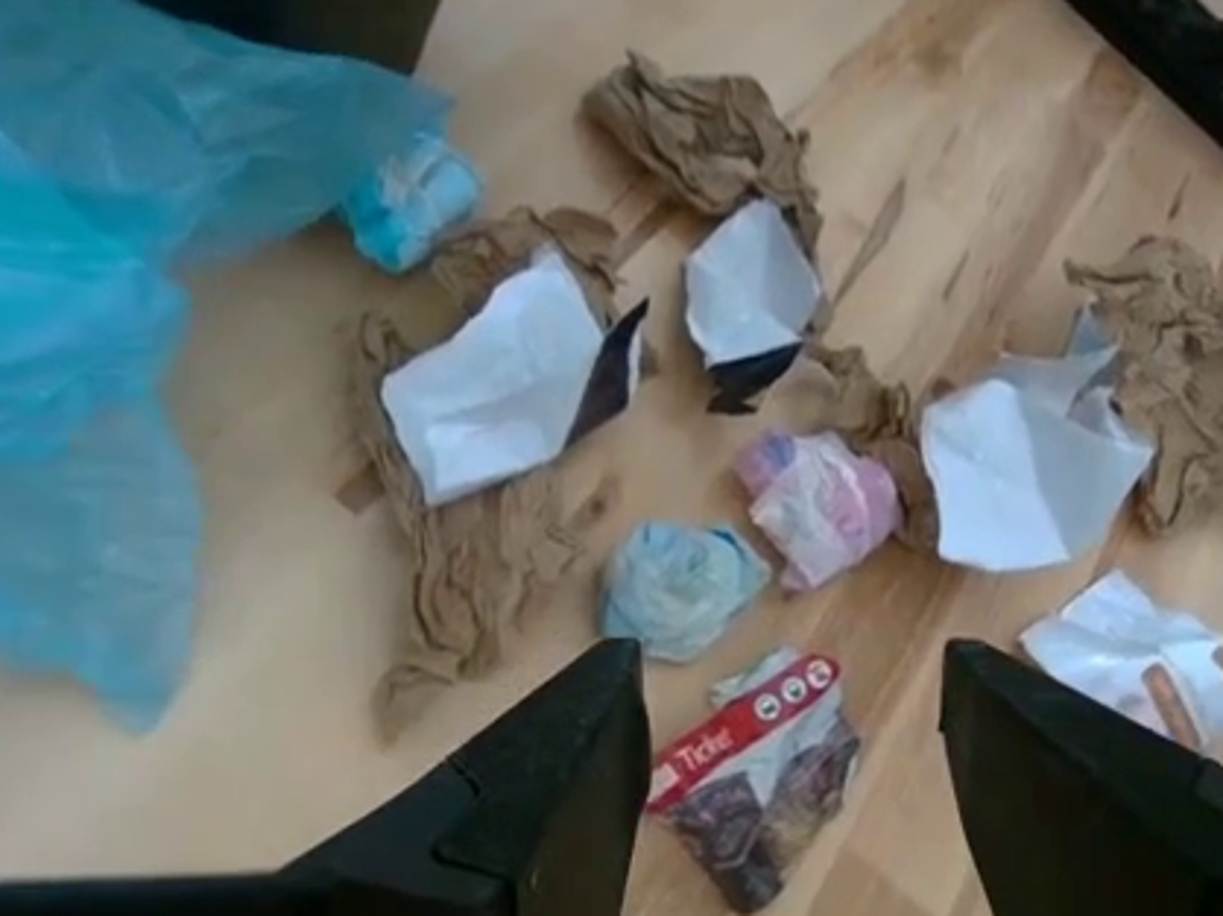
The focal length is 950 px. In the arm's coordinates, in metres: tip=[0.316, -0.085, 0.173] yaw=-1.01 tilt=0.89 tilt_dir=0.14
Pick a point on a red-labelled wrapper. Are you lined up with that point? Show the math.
Red-labelled wrapper: at (747, 771)
Going straight down, the gripper lands at: (454, 841)
Gap right in the picture ≈ 0.082 m
Gap up in the picture ≈ 0.023 m
Picture right, in the arm's axes = (cos(yaw), sin(yaw)) = (cos(-1.01), sin(-1.01)) = (0.532, -0.847)
Picture up, in the arm's axes = (-sin(yaw), cos(yaw)) = (0.847, 0.532)
Move = gap right * picture right + gap up * picture up = 0.082 * (0.532, -0.847) + 0.023 * (0.847, 0.532) = (0.063, -0.057) m
New position = tip + move = (0.316, -0.085) + (0.063, -0.057) = (0.379, -0.142) m
Length of the move = sqrt(0.063^2 + (-0.057)^2) = 0.085 m
Lined up (within 0.02 m)? 0.085 >= 0.02, so no
